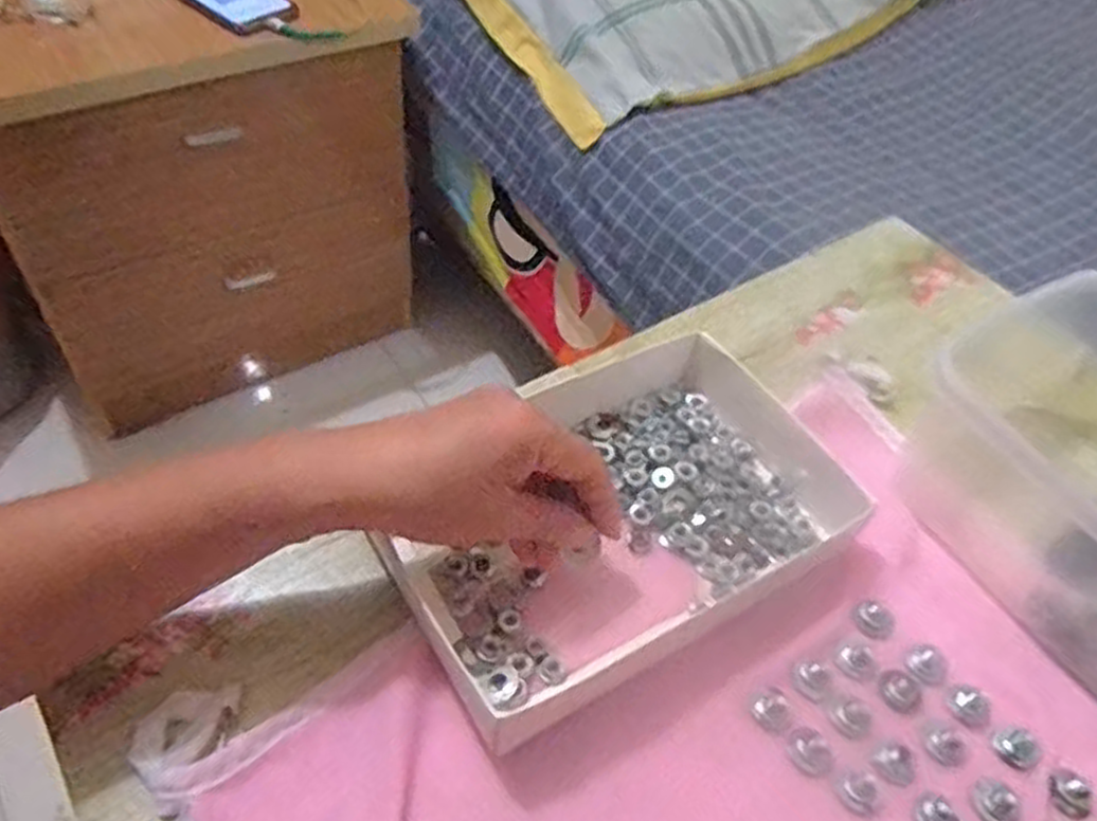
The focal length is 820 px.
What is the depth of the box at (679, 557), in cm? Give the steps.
Opposite edges: (424, 632), (790, 412)
True size ≈ 20.7 cm
Size in pixels = √((790 - 424)² + (632 - 412)²) = 427 px
Distance = focal length × true size / size in pixels = 820 × 20.7 / 427 = 39.8 cm
